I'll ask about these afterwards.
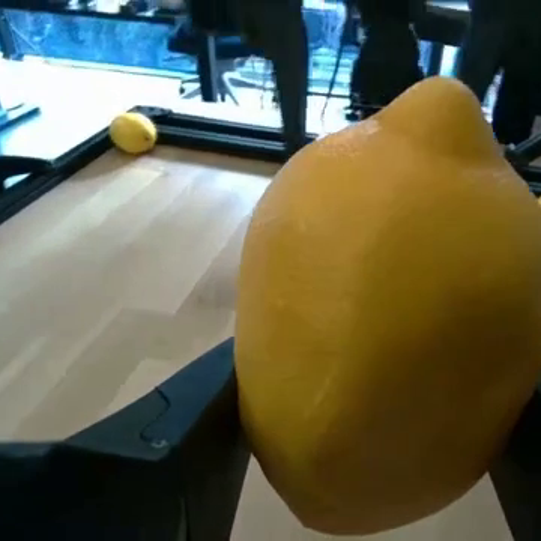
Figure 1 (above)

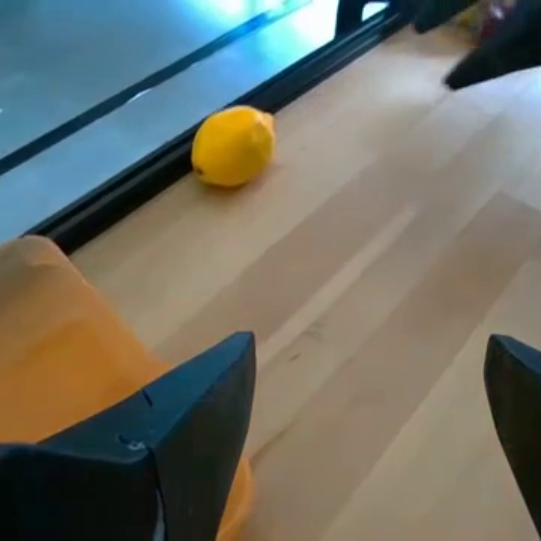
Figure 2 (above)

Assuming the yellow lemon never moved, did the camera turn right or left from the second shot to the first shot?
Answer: Right
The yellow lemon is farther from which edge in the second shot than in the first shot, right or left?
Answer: Left
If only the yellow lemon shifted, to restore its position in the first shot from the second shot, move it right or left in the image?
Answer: Left
